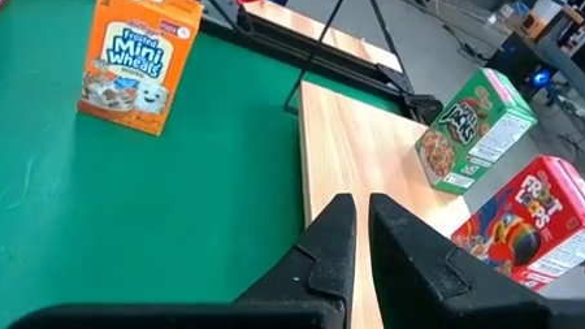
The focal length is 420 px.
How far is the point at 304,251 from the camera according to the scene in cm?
7.5

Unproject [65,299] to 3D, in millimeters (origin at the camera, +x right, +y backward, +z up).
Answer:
(-138, -275, -82)

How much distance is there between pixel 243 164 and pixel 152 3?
0.167 metres

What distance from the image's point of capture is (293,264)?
0.231 feet

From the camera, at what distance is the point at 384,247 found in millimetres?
85

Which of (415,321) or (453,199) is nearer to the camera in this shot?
(415,321)

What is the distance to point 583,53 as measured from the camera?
3135mm

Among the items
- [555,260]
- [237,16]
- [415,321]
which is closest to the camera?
[415,321]

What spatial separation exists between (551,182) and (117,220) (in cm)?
33.3

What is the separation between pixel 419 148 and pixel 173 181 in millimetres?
273

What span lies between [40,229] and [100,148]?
3.39 inches

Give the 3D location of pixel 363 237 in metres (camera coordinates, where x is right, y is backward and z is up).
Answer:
(0.061, -0.360, -0.062)

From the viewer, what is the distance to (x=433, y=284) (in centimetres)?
6.3

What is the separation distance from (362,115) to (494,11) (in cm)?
482.2

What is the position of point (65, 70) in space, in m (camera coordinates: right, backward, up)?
(-0.210, -0.409, 0.088)

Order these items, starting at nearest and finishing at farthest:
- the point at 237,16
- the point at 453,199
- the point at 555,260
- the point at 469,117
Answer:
1. the point at 555,260
2. the point at 469,117
3. the point at 453,199
4. the point at 237,16

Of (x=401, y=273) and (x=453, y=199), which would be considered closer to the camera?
(x=401, y=273)

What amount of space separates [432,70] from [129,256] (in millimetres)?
3083

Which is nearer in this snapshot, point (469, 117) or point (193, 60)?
point (469, 117)

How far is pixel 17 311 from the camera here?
26.1 cm

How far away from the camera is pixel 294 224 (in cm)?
39.5

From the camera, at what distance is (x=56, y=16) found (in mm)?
458

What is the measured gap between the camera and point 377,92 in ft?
2.064
